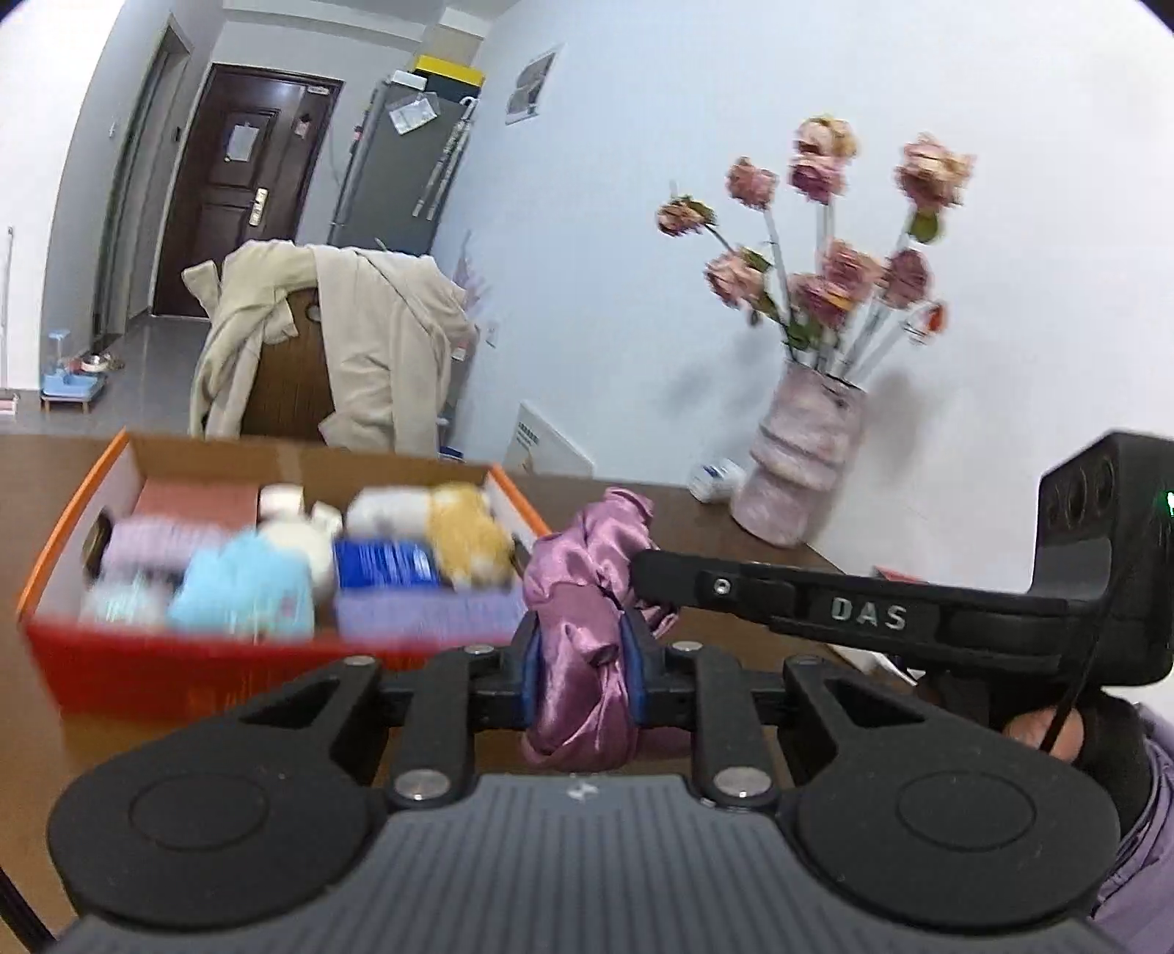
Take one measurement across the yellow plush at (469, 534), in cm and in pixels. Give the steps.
True size ≈ 6.0 cm
Edges: (428, 539), (505, 531)
Apparent size = √((505 - 428)² + (539 - 531)²) = 77 px
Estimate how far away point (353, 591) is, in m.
0.33
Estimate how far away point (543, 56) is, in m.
1.74
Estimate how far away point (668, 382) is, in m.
1.07
